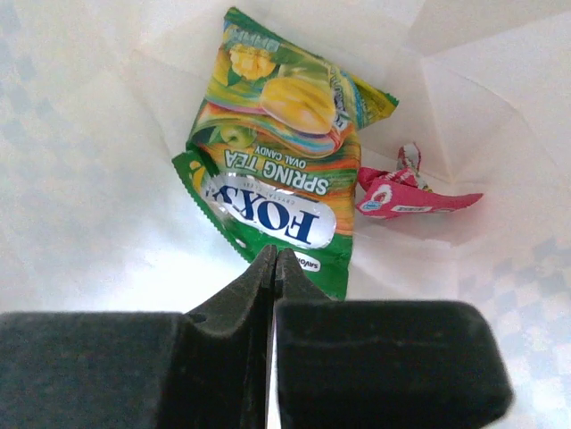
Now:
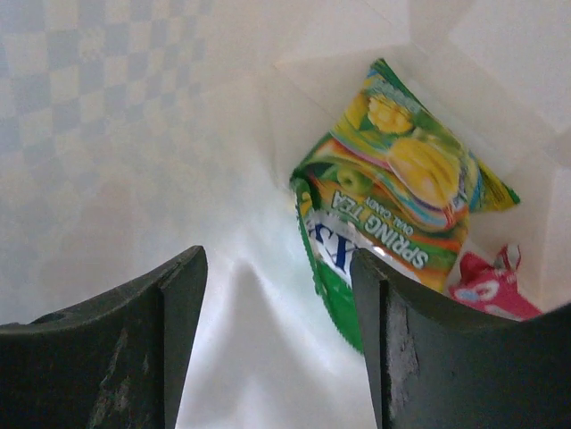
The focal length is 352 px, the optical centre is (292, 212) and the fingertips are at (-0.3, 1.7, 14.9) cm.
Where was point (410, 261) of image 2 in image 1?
[314, 191]
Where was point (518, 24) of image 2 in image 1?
out of view
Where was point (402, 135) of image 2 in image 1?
[269, 77]
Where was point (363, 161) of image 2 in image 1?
[240, 114]
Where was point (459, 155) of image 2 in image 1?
[329, 78]
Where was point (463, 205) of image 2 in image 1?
[347, 123]
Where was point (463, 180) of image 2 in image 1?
[341, 101]
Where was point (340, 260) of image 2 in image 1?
[249, 213]
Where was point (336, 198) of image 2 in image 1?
[228, 157]
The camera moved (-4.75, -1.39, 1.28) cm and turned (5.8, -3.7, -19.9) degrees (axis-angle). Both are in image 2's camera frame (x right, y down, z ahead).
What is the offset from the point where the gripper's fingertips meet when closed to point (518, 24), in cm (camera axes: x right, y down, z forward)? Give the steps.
Same point in image 1: out of view, so can't triangulate
Depth ~ 24.0 cm
Right of the camera ~ 15.7 cm
Down from the camera ~ -12.9 cm
Offset = (right, down, depth) - fingertips = (15.7, -12.9, 24.0) - (-0.3, 1.7, 14.9) = (16.0, -14.6, 9.1) cm
Is that point where the fingertips would close? no
